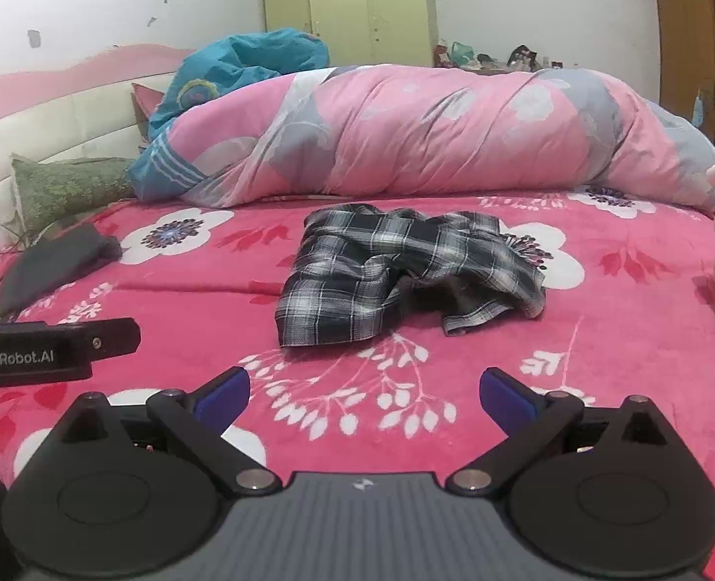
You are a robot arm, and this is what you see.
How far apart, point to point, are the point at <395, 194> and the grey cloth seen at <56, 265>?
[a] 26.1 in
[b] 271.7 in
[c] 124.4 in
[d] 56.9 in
a
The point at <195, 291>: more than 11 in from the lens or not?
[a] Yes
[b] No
a
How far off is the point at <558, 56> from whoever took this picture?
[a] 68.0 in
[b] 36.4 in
a
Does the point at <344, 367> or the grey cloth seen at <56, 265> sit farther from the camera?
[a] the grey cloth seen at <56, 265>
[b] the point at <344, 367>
a
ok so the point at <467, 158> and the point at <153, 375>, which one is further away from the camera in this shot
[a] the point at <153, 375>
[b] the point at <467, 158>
b
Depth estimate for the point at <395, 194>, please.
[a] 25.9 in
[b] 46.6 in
a
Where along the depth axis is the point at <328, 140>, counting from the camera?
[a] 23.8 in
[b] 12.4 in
a
